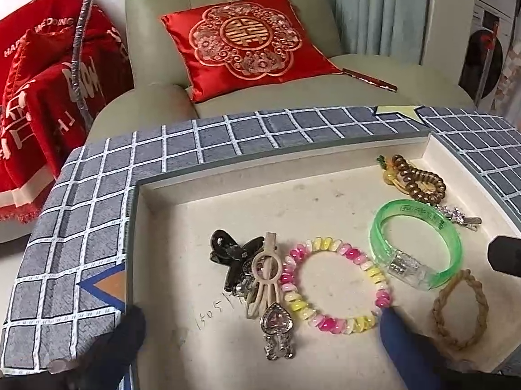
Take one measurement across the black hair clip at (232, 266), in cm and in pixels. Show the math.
Actual size ≈ 3.2 cm
Opposite edges: (228, 292), (237, 242)
Apparent size = √((237 - 228)² + (292 - 242)²) = 51 px
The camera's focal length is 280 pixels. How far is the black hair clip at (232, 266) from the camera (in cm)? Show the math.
Depth = focal length × actual size / apparent size = 280 × 3.2 / 51 = 17.6 cm
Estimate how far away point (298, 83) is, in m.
0.635
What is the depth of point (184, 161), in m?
0.278
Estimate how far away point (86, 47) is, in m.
0.761
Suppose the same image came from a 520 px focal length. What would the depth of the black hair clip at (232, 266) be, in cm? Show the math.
Depth = focal length × actual size / apparent size = 520 × 3.2 / 51 = 32.6 cm
